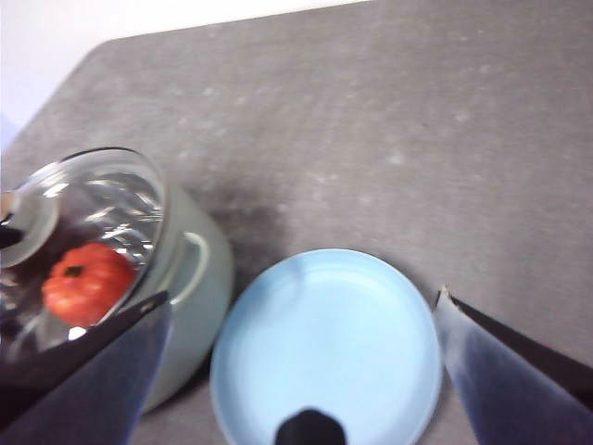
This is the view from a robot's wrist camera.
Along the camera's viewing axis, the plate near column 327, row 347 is 0.379 metres out.
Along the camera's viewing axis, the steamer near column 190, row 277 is 0.345 metres out.
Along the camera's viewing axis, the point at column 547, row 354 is 0.092 metres out.
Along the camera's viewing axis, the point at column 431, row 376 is 0.323 metres out.
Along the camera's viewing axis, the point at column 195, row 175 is 0.580 metres out.
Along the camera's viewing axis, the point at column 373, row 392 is 0.344 metres out.
